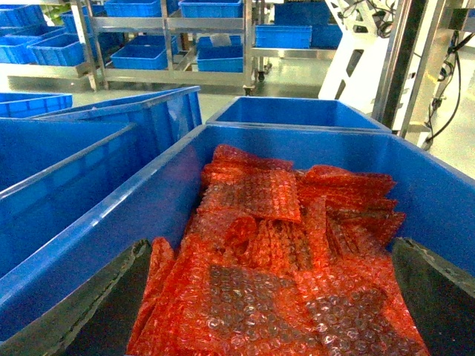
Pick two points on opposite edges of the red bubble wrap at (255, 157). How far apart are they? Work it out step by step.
True size ~ 14.0 cm
Endpoints: (214, 152), (292, 163)
Size in pixels = sqrt((292 - 214)**2 + (163 - 152)**2) = 79 px
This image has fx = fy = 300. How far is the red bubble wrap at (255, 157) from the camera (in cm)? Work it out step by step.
Distance = focal length * true size / size in pixels = 300 * 14.0 / 79 = 53.2 cm
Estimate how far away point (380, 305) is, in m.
0.251
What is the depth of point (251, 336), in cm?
21.9
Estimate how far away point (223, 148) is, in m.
0.529
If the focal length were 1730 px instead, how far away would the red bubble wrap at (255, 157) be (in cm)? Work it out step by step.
Distance = focal length * true size / size in pixels = 1730 * 14.0 / 79 = 306.6 cm
